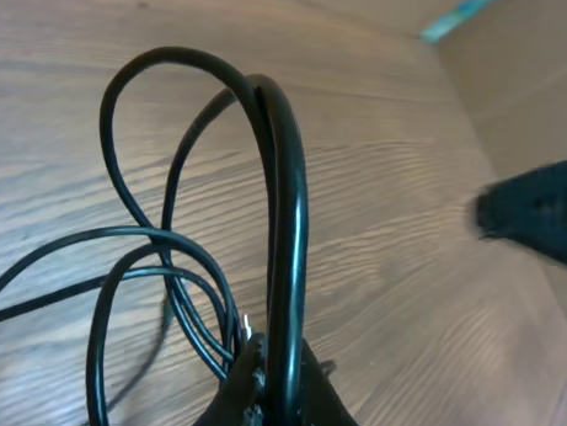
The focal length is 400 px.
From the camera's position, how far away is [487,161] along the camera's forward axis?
884mm

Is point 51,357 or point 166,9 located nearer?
point 51,357

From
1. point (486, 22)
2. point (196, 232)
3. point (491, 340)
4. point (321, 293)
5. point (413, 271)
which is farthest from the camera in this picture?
point (486, 22)

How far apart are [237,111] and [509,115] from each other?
68.4cm

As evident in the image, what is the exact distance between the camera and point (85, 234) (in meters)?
0.299

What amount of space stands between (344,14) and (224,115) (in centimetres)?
41.2

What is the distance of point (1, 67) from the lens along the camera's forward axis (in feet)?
1.003

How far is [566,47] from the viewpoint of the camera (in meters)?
0.772

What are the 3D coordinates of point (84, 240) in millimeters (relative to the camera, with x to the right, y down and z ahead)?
(-149, 21, 297)

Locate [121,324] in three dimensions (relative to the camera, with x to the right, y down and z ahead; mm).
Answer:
(-118, 81, 290)

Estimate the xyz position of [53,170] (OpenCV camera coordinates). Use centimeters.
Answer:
(-17.5, -3.2, 30.1)

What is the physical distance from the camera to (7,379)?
239 mm

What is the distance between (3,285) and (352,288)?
33.2 centimetres

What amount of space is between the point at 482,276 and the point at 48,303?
0.637 metres

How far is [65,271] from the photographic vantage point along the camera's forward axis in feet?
0.921

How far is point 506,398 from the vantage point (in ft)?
1.888

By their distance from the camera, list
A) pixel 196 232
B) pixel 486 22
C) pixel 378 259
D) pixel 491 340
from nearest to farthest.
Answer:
pixel 196 232 < pixel 378 259 < pixel 491 340 < pixel 486 22

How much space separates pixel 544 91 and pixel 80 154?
87.3 centimetres

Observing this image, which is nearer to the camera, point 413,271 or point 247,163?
point 247,163

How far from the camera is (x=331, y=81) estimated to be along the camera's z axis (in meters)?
0.600

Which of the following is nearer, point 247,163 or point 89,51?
point 89,51

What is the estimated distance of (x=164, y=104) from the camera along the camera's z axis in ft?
1.279

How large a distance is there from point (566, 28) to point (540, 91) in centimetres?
11.9
